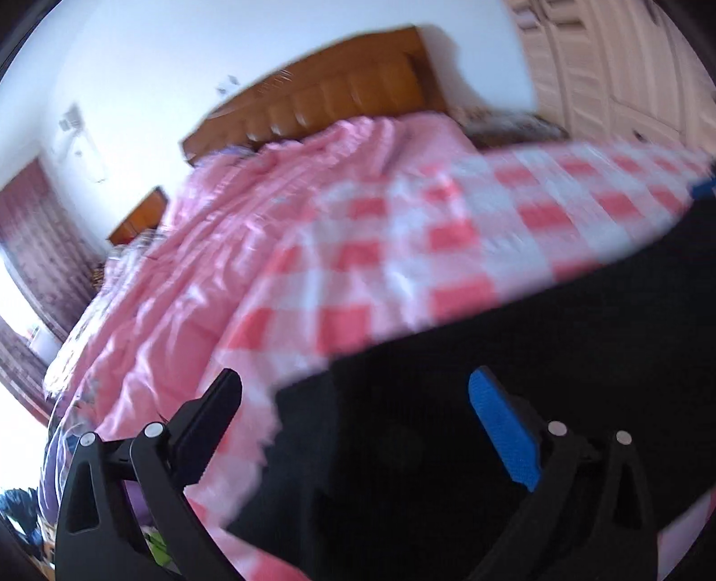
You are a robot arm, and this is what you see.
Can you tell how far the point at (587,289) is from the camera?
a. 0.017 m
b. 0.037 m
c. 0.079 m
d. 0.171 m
d
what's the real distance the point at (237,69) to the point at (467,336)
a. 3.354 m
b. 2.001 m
b
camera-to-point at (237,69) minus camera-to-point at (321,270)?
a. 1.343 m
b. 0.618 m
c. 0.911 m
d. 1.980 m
c
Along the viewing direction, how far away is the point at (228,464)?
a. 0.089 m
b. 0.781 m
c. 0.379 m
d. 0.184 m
d
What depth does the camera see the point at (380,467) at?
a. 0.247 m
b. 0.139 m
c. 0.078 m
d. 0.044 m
b
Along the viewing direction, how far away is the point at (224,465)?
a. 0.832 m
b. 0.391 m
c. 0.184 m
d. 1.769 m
c
